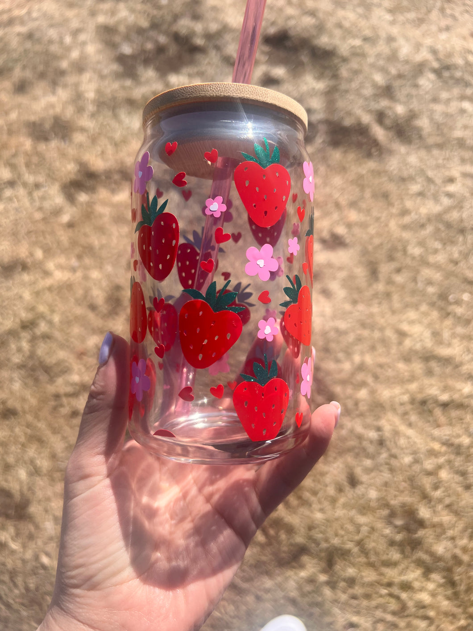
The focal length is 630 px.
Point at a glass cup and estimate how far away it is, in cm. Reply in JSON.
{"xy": [220, 276], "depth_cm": 24.8}
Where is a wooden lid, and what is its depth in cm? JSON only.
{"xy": [225, 96], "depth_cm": 23.8}
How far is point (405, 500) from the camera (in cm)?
32.6
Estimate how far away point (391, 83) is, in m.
0.332
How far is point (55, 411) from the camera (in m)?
0.338
